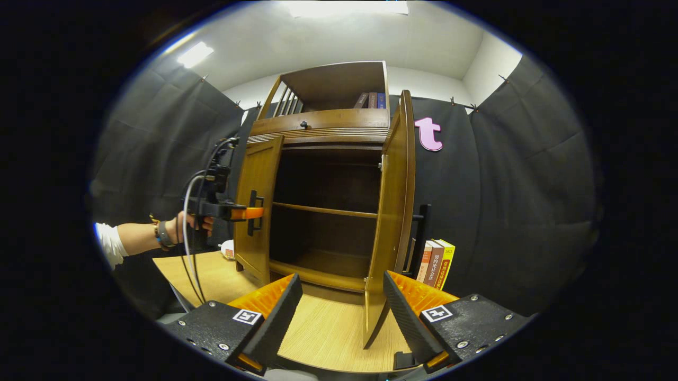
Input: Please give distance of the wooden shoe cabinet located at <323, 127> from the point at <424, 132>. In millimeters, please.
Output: 726 mm
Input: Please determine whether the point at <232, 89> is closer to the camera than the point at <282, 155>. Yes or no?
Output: no
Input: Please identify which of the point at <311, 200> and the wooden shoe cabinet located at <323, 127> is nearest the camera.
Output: the wooden shoe cabinet located at <323, 127>
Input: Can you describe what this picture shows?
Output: A wide fisheye view shows an open wooden cabinet on a light wooden table, with gripper jaws in the foreground, a person's hand holding a black and orange device at the left, and black curtains behind.
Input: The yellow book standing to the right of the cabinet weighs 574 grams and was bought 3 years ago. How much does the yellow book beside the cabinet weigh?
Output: The yellow book weighs 574 grams.
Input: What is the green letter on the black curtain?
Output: The letter is pink, a "t".
